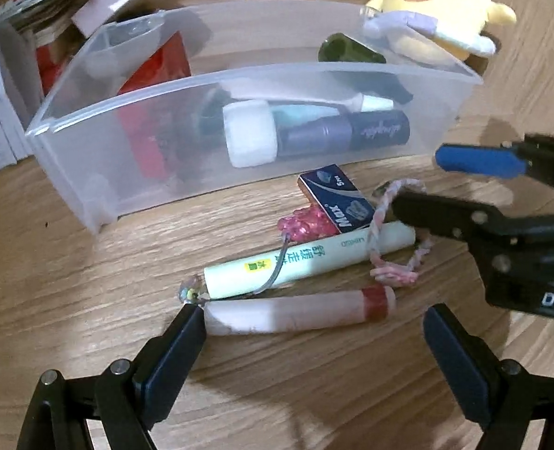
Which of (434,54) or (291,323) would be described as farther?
(434,54)

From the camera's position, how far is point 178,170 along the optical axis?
0.141 metres

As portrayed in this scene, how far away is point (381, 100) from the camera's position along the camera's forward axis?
0.456 feet

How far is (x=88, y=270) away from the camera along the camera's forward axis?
13.5 centimetres

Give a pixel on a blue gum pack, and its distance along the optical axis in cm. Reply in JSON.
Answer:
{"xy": [337, 204], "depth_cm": 15.4}

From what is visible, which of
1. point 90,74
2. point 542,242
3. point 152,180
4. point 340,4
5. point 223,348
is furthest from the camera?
point 340,4

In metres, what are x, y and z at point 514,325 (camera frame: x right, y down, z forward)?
(0.137, 0.060, 0.117)

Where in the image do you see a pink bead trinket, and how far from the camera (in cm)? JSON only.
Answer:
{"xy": [307, 225], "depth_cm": 14.8}

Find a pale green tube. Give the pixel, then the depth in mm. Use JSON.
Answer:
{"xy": [307, 258], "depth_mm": 126}

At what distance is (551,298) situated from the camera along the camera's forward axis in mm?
59

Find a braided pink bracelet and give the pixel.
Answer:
(393,272)

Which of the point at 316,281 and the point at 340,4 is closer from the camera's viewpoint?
the point at 316,281

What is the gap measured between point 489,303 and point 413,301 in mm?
51

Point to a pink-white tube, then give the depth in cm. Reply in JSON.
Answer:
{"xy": [296, 311], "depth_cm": 11.5}

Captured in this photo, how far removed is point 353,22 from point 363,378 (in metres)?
0.304

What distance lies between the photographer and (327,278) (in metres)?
0.137

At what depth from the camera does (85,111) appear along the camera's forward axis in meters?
0.091

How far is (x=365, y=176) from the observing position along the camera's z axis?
0.583 ft

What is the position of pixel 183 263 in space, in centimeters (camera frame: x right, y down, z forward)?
(-4.8, 1.9, 14.0)

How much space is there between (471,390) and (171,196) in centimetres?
16.4

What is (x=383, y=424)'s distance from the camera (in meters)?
0.096

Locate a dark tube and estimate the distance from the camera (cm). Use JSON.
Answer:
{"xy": [343, 139], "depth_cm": 16.0}
